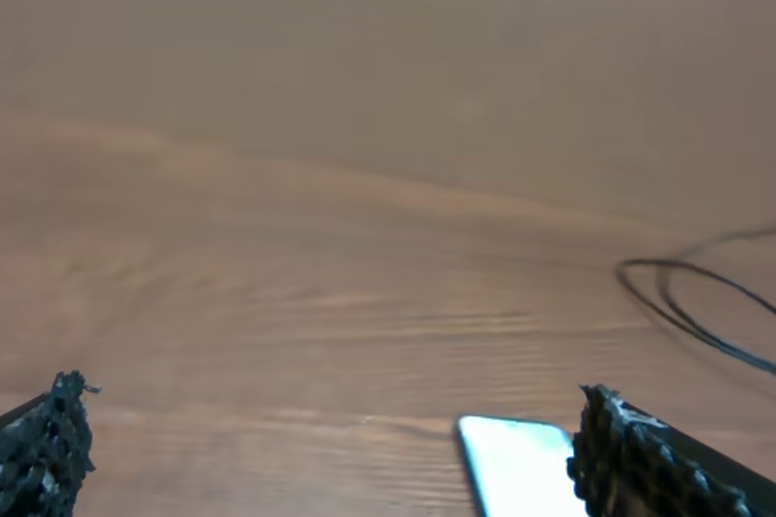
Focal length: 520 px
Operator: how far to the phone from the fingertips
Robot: About 0.260 meters.
